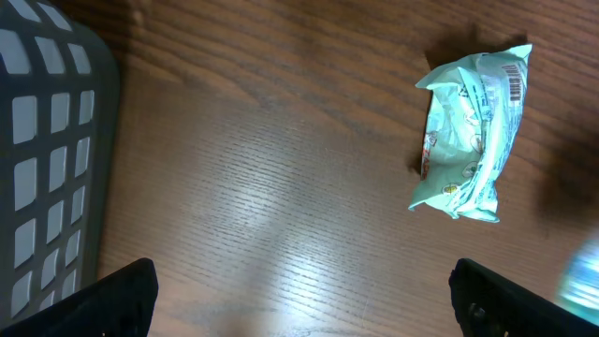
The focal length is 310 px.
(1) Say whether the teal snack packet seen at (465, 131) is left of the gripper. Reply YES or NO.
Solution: NO
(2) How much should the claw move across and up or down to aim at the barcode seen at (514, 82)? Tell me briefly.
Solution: I'd say 0.135 metres to the right and 0.038 metres up.
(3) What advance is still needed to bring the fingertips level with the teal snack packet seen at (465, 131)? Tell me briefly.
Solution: 0.116 metres forward.
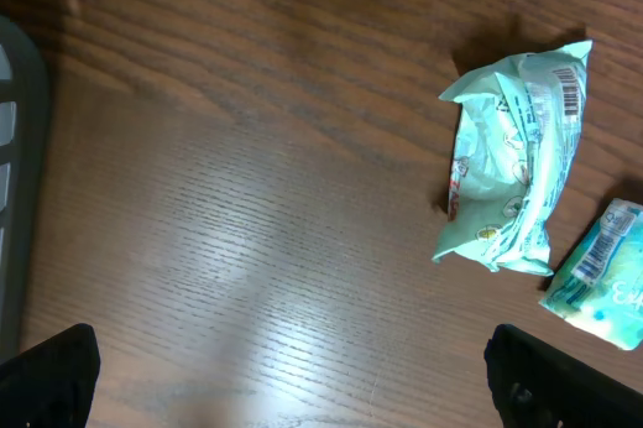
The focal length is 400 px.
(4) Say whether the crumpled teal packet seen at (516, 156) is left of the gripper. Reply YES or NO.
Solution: NO
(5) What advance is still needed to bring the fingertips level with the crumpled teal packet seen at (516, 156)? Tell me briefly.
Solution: 0.113 metres forward.
